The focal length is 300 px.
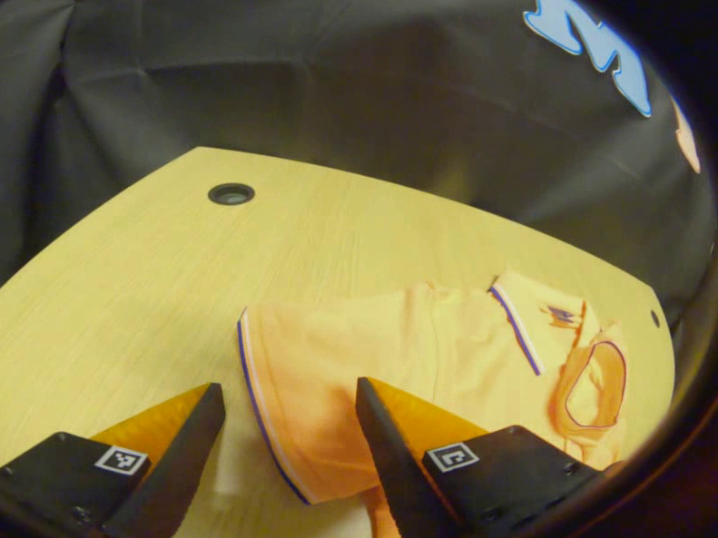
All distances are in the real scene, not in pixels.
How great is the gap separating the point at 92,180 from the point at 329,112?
2.001ft

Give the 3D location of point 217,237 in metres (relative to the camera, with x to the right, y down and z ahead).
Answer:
(-0.138, -0.036, 0.258)

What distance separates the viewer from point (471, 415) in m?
0.177

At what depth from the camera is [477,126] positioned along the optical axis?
0.377m

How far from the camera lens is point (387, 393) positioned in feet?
0.449

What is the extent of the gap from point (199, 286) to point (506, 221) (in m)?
0.501

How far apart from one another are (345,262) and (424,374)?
0.453 feet

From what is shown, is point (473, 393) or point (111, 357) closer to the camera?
point (111, 357)

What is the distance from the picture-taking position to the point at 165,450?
6.5cm

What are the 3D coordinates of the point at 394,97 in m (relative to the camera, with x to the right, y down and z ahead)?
(0.069, -0.281, 0.359)

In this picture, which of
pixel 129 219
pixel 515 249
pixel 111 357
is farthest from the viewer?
pixel 515 249

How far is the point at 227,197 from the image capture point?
0.317 meters

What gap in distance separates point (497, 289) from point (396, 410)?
21.4 centimetres

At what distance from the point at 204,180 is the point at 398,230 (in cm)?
26.9

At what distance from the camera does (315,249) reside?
282 millimetres

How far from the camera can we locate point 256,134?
41.6cm

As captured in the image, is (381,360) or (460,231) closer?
(381,360)

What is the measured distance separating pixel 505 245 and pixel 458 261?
13.3 cm

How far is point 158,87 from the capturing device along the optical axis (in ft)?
1.091

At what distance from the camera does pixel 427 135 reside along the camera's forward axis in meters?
0.400

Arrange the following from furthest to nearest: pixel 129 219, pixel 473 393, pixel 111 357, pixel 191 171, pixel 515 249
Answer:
pixel 515 249 → pixel 191 171 → pixel 129 219 → pixel 473 393 → pixel 111 357

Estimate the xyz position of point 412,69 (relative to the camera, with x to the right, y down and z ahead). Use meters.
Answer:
(0.101, -0.318, 0.322)

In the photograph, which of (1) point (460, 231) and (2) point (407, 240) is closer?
(2) point (407, 240)
